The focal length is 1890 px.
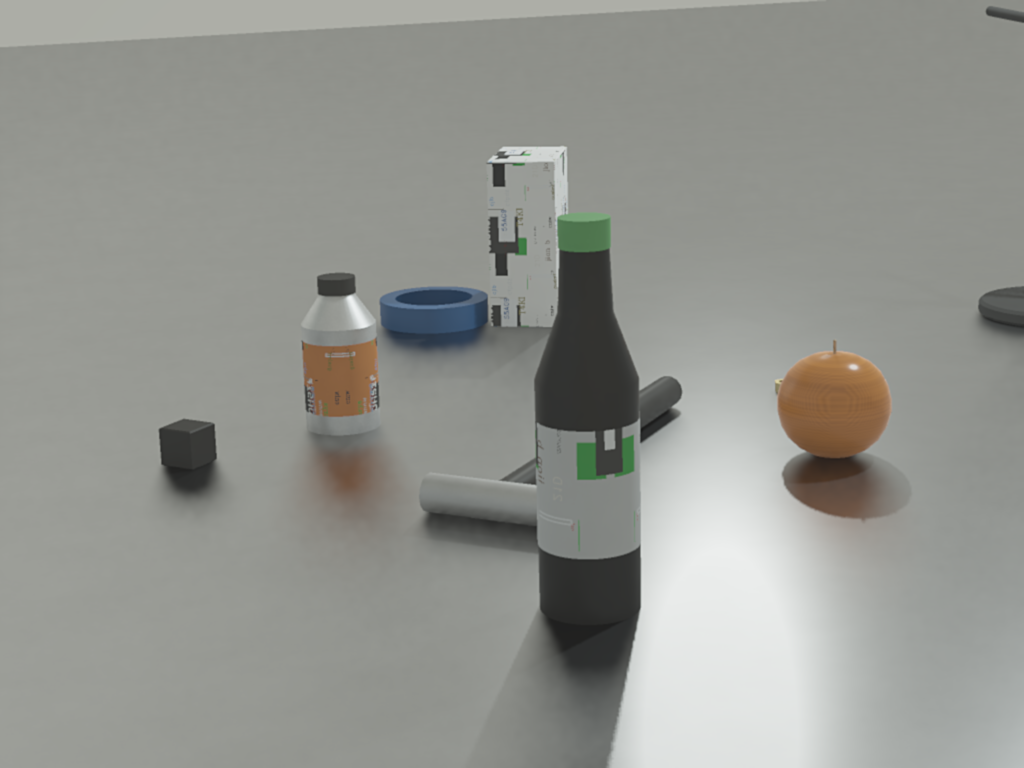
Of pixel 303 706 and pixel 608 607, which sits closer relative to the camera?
pixel 303 706

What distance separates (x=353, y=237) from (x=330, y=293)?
87.4 centimetres

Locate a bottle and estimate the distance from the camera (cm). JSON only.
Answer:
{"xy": [340, 360], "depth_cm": 146.4}

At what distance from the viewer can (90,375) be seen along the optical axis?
1.688 meters

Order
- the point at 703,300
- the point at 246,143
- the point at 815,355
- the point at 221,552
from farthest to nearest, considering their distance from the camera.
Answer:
1. the point at 246,143
2. the point at 703,300
3. the point at 815,355
4. the point at 221,552

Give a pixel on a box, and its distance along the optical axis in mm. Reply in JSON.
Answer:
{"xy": [525, 233], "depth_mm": 1803}

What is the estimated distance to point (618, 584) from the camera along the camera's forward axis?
1.083 metres

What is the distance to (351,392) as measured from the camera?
147.2cm

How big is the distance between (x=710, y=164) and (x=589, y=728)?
6.524 ft

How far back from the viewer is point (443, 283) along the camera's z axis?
6.701 feet

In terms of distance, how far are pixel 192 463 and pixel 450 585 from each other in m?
0.322

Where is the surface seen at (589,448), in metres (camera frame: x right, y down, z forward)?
(0.043, 0.036, 1.058)

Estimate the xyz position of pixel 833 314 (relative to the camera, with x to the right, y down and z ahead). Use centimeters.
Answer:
(31.3, -6.8, 184.5)

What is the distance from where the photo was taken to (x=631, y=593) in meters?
1.091

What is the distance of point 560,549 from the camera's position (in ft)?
3.540

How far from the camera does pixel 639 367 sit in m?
1.663

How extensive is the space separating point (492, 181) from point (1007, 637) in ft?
2.842

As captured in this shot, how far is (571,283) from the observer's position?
105.2 centimetres

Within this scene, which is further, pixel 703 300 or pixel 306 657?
pixel 703 300
